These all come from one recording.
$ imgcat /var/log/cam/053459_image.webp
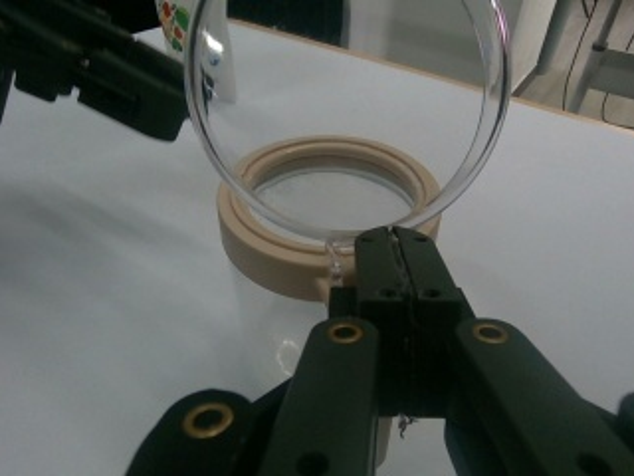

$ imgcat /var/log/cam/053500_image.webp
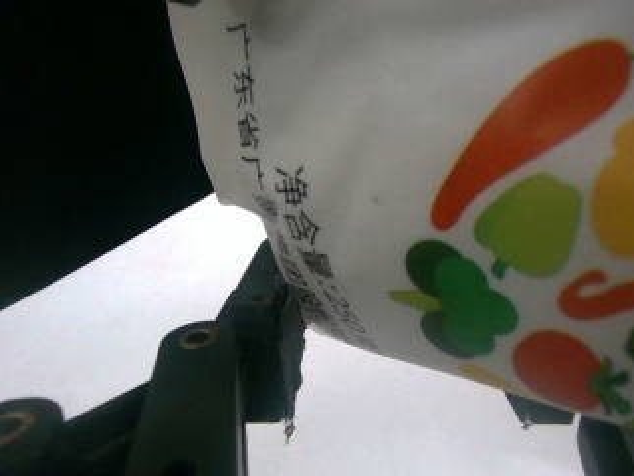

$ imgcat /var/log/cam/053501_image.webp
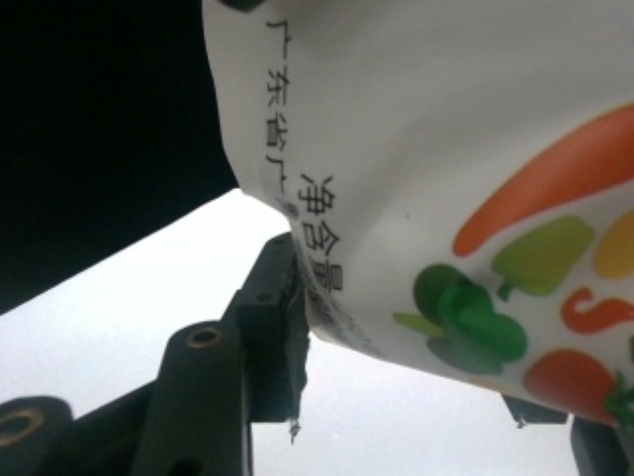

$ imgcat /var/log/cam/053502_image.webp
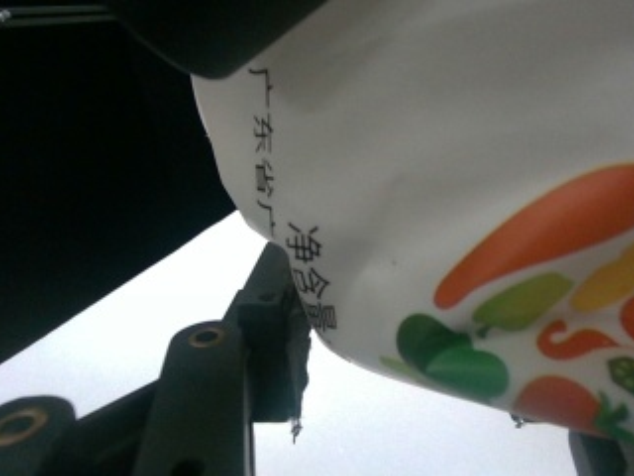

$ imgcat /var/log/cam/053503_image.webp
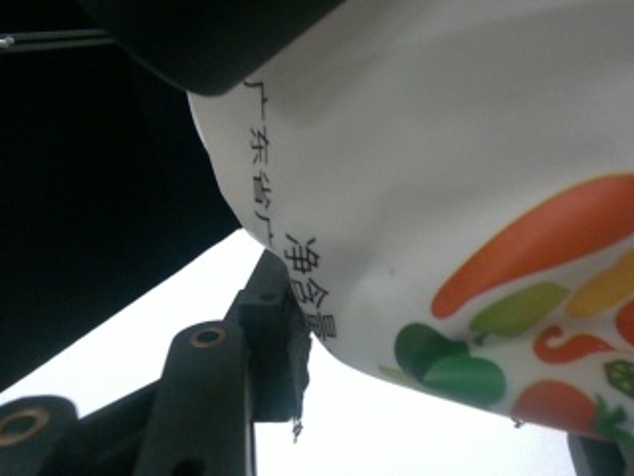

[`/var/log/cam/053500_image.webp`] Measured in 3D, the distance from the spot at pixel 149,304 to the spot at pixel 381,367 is 0.19 m.
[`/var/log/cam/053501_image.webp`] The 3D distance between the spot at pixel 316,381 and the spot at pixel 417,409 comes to 0.06 m.
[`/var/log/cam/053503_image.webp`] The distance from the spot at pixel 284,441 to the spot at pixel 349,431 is 0.04 m.
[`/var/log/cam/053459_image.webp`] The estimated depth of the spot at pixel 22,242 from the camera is 0.27 m.
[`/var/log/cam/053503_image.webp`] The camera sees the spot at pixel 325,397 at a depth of 0.27 m.
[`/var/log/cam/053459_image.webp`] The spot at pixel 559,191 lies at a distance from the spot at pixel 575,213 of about 0.03 m.
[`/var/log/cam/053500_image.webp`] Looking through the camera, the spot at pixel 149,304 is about 0.33 m away.
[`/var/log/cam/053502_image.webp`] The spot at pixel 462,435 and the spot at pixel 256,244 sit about 0.33 m from each other.
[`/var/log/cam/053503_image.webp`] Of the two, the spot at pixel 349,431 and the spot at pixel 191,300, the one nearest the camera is the spot at pixel 349,431.
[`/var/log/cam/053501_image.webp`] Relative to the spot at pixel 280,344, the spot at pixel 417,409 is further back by 0.14 m.
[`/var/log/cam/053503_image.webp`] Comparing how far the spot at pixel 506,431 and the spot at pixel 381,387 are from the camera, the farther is the spot at pixel 381,387.
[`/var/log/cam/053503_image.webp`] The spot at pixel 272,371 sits 0.08 m from the camera.
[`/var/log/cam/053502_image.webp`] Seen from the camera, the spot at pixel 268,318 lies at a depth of 0.08 m.
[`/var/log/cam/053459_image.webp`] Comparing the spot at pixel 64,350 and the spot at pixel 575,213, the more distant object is the spot at pixel 575,213.
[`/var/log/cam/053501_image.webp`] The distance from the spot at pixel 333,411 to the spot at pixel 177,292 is 0.19 m.
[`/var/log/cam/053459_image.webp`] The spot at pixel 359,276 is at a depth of 0.09 m.
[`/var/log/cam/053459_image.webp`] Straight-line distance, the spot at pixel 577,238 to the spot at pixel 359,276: 0.25 m.
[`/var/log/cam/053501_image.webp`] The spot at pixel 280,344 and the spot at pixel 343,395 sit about 0.17 m from each other.
